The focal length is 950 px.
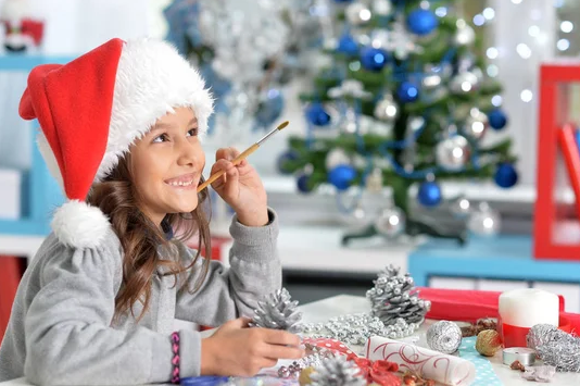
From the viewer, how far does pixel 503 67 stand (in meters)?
3.13

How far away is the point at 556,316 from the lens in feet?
4.23

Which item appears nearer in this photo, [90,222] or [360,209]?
[90,222]

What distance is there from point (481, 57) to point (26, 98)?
6.24 feet

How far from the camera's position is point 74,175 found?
1.21 metres

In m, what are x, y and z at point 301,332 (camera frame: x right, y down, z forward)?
(0.02, 0.20, 1.36)

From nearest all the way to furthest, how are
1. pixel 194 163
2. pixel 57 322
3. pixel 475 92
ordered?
1. pixel 57 322
2. pixel 194 163
3. pixel 475 92

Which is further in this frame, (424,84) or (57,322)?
(424,84)

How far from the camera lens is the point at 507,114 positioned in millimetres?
3150

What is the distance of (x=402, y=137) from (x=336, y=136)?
273 mm

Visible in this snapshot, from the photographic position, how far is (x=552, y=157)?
2.56 meters

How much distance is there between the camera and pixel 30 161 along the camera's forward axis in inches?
119

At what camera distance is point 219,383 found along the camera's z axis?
3.57 ft

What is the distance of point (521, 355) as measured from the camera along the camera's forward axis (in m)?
1.20

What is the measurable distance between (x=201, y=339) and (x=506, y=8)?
2.28 metres

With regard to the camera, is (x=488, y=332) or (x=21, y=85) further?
(x=21, y=85)

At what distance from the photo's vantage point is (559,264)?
2576 millimetres

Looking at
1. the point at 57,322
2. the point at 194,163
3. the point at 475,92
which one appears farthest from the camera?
the point at 475,92

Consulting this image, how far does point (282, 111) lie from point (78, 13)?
2.47ft

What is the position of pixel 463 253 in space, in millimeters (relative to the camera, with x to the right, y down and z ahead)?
(489, 172, 2679)

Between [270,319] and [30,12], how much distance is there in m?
1.94

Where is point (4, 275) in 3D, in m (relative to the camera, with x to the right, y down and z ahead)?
(-0.85, 0.25, 2.81)

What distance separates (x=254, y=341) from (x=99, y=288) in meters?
0.21
